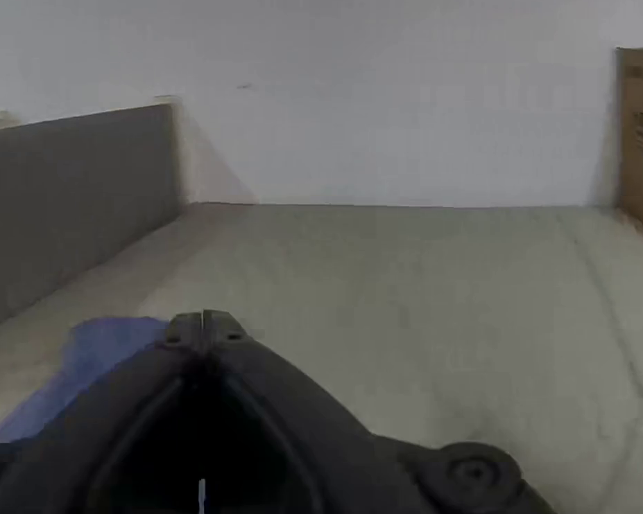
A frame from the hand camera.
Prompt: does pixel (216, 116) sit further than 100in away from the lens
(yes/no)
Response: No

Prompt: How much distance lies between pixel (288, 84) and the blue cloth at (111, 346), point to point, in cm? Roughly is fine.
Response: About 94cm

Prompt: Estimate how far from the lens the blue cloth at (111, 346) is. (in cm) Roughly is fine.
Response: About 54cm

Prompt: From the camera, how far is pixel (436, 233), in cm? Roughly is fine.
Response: About 104cm

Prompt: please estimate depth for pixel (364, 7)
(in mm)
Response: About 1026mm

